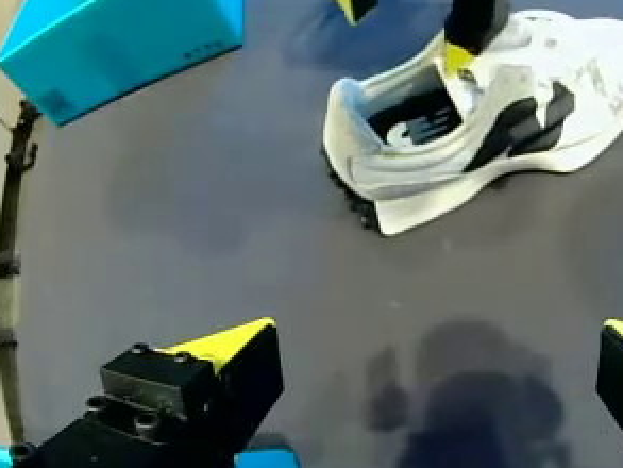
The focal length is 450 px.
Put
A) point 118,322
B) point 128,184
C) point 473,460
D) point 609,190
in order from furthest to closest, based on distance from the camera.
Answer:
point 128,184 → point 118,322 → point 609,190 → point 473,460

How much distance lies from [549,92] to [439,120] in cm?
8.6

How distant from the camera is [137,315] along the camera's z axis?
1.302ft

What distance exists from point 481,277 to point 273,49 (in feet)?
1.06

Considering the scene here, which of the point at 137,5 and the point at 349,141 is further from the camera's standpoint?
the point at 137,5

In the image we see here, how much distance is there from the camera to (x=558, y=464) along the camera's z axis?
0.808 ft

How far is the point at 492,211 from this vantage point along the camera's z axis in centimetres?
32.3

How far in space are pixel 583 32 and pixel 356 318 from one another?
281 millimetres

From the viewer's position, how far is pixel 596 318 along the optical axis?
27.0 cm

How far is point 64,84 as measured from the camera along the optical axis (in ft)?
1.58

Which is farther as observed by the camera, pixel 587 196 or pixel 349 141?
pixel 587 196

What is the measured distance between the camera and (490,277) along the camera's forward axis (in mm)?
308

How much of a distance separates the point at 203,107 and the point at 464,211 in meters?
0.29

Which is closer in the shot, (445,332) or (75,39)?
(445,332)

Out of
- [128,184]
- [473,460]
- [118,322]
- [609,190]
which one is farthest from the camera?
[128,184]

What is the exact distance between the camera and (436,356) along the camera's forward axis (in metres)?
0.30

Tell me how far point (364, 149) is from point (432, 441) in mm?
203

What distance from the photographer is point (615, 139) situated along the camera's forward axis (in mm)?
304

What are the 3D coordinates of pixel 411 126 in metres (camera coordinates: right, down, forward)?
(0.073, -0.080, 0.322)

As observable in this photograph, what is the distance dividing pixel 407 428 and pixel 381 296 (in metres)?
0.10

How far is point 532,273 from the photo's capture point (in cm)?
29.7

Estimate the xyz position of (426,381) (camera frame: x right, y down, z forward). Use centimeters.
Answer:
(7.4, 10.6, 29.9)

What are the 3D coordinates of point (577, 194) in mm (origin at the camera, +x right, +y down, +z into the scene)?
(203, -26, 303)
